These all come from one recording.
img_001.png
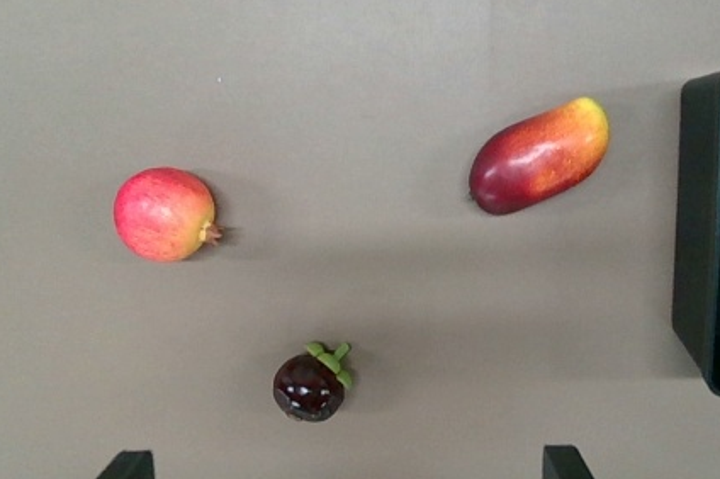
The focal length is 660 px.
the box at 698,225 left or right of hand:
Right.
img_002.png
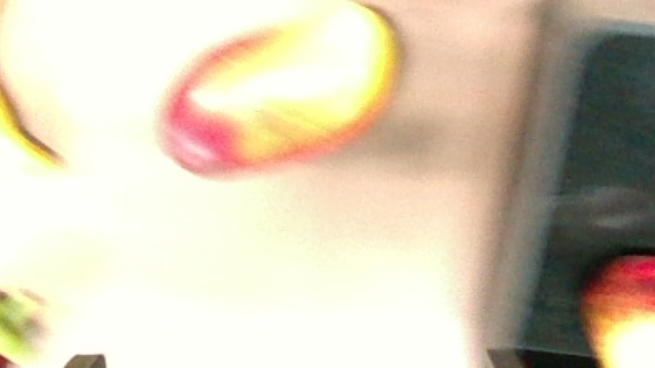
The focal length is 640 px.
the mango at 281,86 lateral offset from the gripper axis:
Left: 1.6 cm.
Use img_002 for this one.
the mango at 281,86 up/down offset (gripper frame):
Up: 6.8 cm.
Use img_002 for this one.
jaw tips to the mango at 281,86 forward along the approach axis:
12.8 cm.
